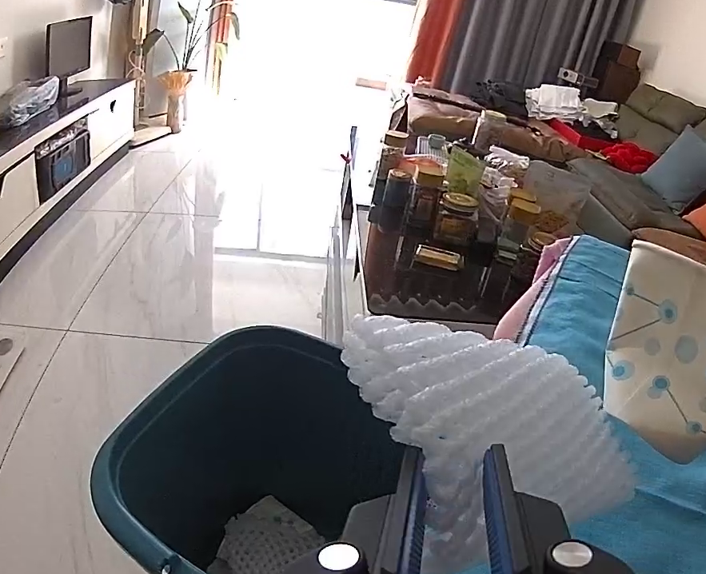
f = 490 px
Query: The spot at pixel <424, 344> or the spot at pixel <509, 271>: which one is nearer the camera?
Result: The spot at pixel <424, 344>.
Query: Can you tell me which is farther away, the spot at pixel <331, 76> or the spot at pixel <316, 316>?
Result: The spot at pixel <331, 76>.
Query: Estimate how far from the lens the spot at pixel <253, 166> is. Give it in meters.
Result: 2.46 metres.
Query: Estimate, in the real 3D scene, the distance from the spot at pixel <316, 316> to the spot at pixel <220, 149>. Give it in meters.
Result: 1.56 metres.
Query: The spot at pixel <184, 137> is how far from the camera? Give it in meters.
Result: 2.74 metres.
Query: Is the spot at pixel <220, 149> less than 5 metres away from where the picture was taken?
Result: Yes.
